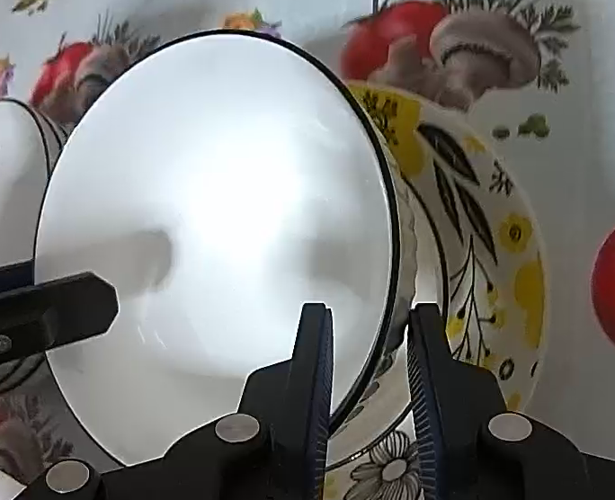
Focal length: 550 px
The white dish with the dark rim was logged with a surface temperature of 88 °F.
Using depth, how far is the yellow flower-patterned plate located at column 504, row 250 from pixel column 514, row 157, in mm?
Answer: 63
Depth estimate for the yellow flower-patterned plate located at column 504, row 250, please. I need it in mm.
Answer: 187
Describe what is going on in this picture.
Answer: Black gripper jaws are positioned at the edge of a shiny white round dish with a dark rim. Beneath it is a patterned plate with yellow shapes, flowers and dark leaves. The surface below is covered with a print of red vegetables, mushrooms and herbs.
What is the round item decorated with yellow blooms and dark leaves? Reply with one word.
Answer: Plate
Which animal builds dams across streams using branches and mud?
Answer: Beavers build dams across streams using branches and mud.
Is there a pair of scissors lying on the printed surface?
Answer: No, none is visible.
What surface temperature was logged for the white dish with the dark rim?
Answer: The white dish's logged surface temperature was 88 °F.
